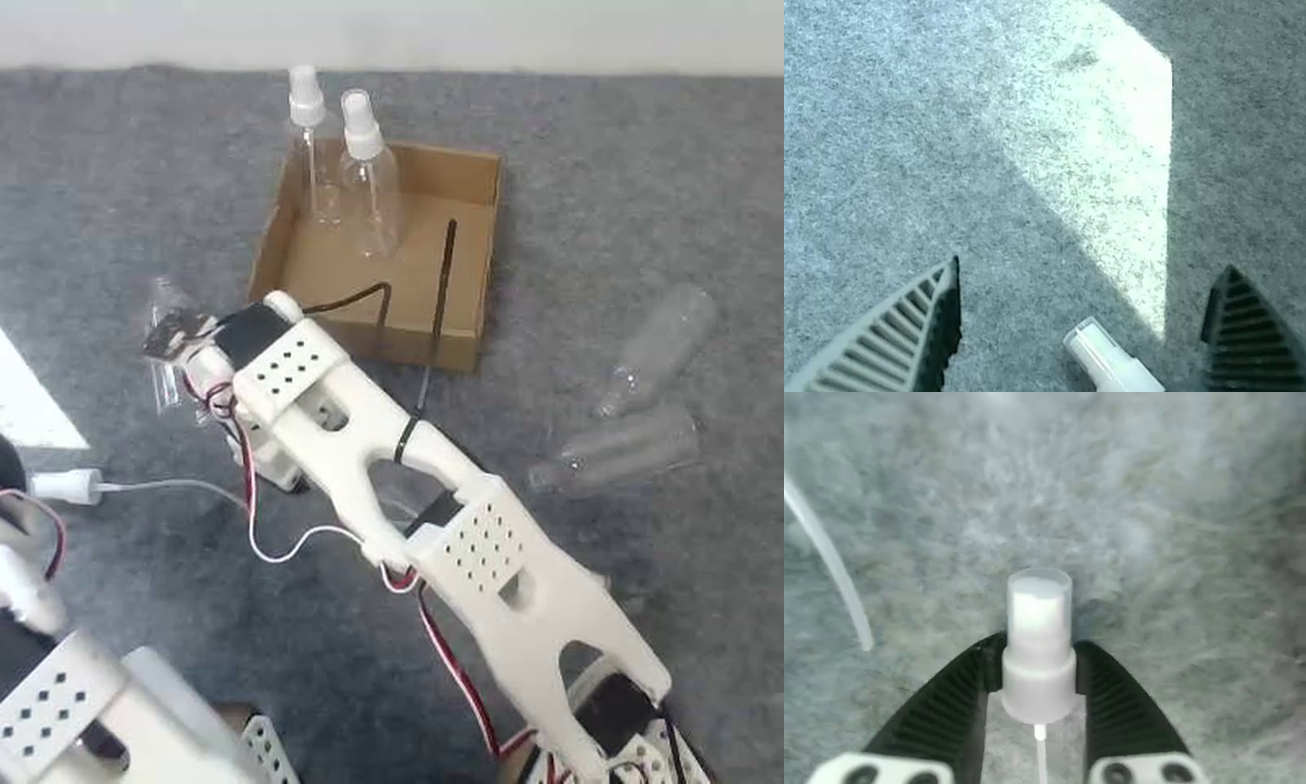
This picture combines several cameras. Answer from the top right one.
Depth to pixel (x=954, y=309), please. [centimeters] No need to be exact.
12 cm

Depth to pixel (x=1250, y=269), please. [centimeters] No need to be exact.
23 cm

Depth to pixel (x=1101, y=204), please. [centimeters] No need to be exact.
24 cm

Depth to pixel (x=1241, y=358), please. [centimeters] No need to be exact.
9 cm

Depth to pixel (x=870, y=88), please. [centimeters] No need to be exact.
25 cm

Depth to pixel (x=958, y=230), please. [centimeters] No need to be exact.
22 cm

